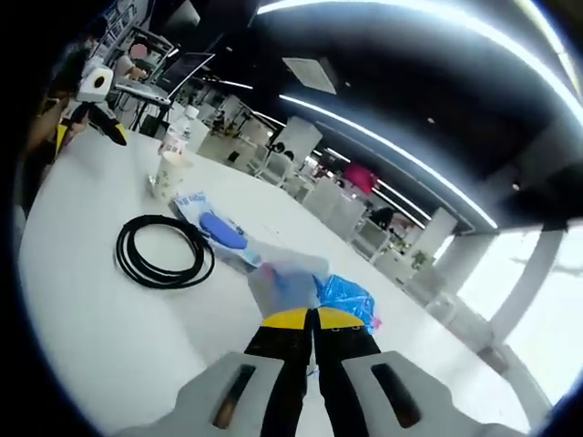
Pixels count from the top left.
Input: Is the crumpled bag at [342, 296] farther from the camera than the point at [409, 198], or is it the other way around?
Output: The point at [409, 198] is farther.
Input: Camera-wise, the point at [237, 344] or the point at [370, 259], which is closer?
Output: The point at [237, 344] is in front.
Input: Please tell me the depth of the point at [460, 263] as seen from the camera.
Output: 3.85 meters, roughly.
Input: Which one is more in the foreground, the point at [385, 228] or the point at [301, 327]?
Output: The point at [301, 327].
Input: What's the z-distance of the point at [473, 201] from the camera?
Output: I'd estimate 3.12 meters.
